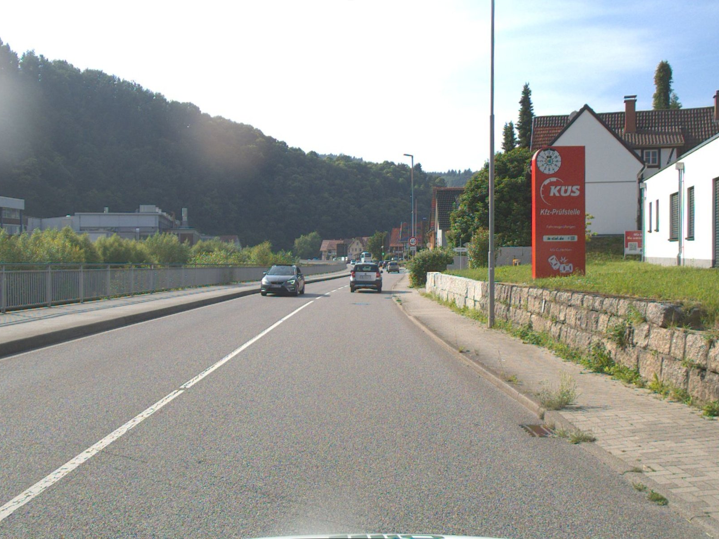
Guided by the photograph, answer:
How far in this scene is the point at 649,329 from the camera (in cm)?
868

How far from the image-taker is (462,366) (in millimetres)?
11434

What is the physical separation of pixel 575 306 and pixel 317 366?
4239 mm

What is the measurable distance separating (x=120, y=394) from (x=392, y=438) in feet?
12.3

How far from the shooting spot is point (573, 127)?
1755 inches

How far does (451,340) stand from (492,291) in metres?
2.56

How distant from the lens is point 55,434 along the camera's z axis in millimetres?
6556

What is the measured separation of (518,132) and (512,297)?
2110 inches

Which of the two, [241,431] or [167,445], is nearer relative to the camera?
[167,445]

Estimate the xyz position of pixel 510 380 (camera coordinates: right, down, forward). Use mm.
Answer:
(1942, 1367, 9389)

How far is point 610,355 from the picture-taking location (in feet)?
32.4

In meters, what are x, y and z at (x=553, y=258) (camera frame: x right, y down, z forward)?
(4.61, -0.24, 17.34)

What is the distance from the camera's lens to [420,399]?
862 centimetres

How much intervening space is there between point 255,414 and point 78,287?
680 inches

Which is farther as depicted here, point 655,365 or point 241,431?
point 655,365

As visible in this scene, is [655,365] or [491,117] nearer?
[655,365]

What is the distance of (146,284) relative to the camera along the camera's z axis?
29785 millimetres

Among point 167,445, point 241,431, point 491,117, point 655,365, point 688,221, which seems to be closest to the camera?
point 167,445

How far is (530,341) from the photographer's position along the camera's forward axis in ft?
44.0

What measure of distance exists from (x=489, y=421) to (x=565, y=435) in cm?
81

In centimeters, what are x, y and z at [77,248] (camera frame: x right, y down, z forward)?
(-3096, -220, 7909)

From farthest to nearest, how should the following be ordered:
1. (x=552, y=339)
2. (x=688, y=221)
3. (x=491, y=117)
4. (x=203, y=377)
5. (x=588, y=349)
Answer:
(x=688, y=221) > (x=491, y=117) > (x=552, y=339) > (x=588, y=349) > (x=203, y=377)

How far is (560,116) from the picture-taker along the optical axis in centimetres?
5241
